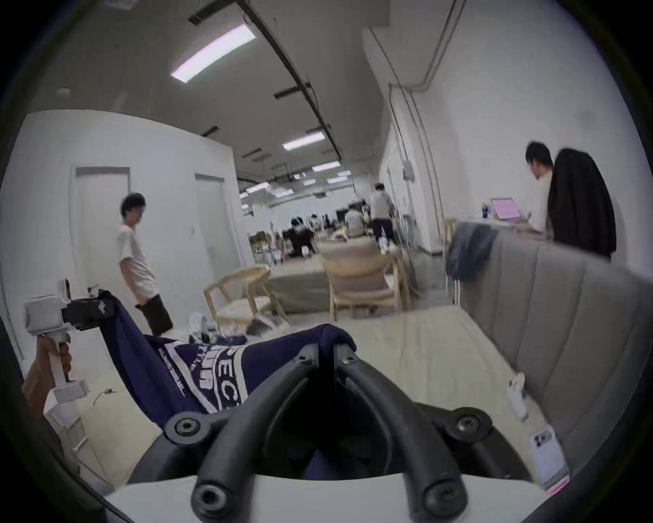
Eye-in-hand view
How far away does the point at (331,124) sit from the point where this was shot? Depth: 6.7 m.
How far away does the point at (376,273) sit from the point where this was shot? Depth: 1.2 m.
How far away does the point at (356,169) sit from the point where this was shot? Depth: 7.5 m.
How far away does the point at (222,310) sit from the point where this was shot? Depth: 1.5 m.
